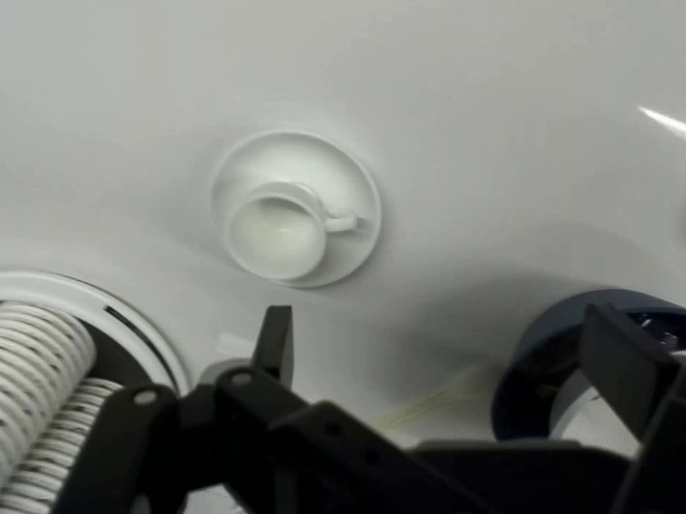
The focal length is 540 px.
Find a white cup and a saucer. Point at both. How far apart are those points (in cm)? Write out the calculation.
White cup: at (276, 238), depth ≈ 37.3 cm
Saucer: at (283, 156), depth ≈ 37.2 cm
Offset in the image plane ≈ 5.7 cm
Depth offset = 37.3 − 37.2 = 0.1 cm
Total distance = √(offset in the image plane² + depth offset²) = √(5.7² + 0.1²) = 5.7 cm
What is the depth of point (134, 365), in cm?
46.7
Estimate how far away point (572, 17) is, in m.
0.31
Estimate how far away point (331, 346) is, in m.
0.45
